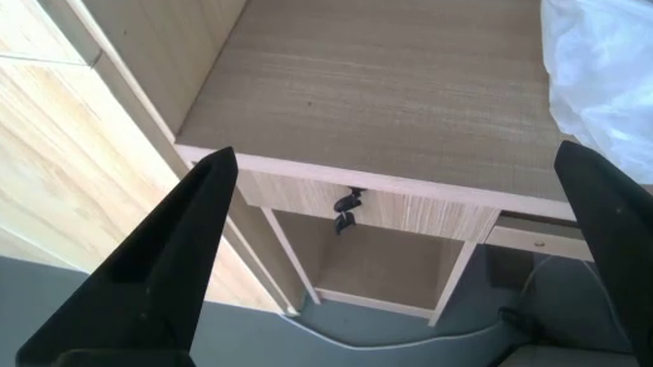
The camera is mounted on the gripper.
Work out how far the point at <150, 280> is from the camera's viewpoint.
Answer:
84 mm
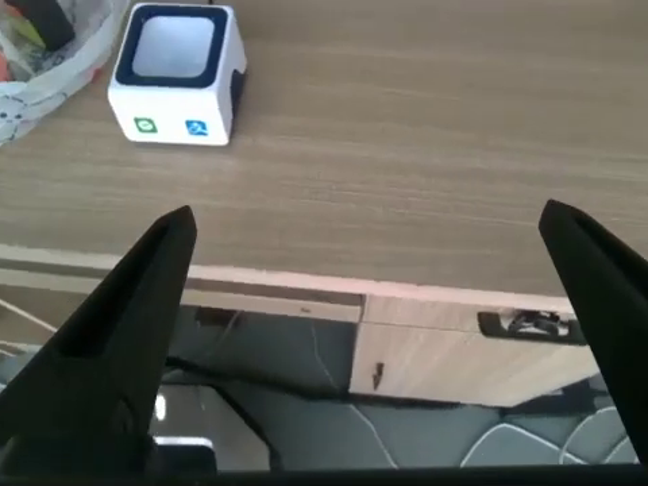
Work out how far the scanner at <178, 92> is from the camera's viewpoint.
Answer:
363 mm
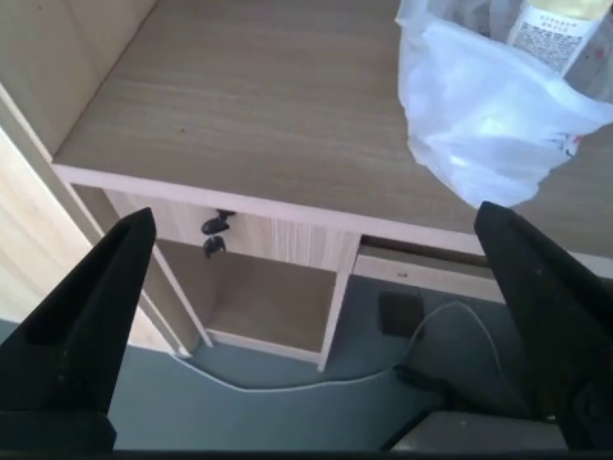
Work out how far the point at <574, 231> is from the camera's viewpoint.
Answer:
397 mm
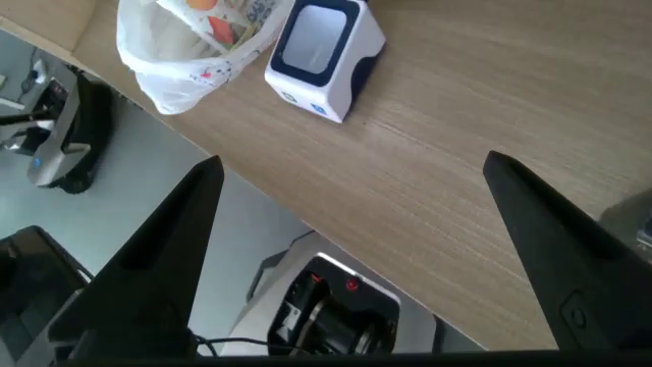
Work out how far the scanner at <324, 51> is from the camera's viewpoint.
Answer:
336 mm
